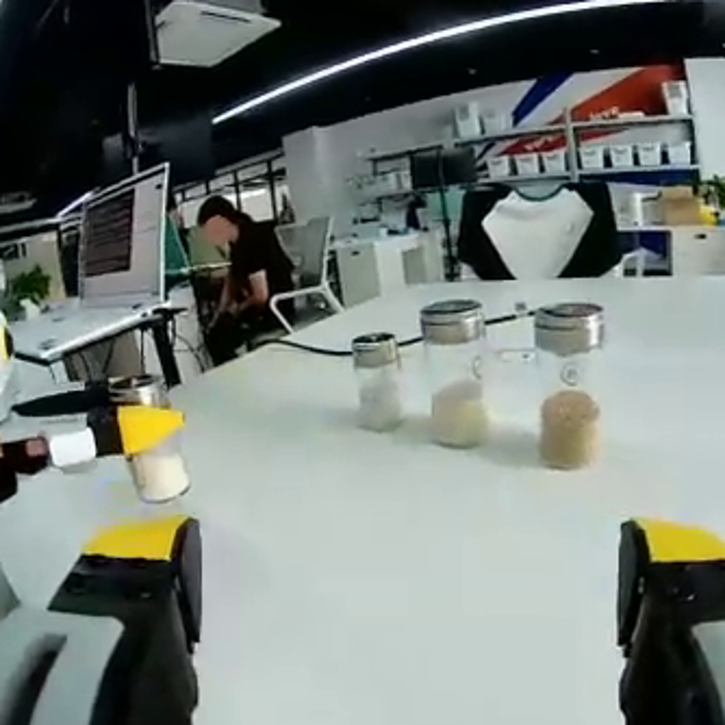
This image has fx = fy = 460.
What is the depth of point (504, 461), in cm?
35.6
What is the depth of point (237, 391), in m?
0.59
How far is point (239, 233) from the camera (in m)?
2.09
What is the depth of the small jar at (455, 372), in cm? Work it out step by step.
True span ~ 4.5 cm
Edges: (428, 374), (482, 372)
Span in the image = sqrt((482 - 428)**2 + (374 - 372)**2) = 54 px
Depth = focal length * true span / span in the image = 460 * 4.5 / 54 = 38.3 cm
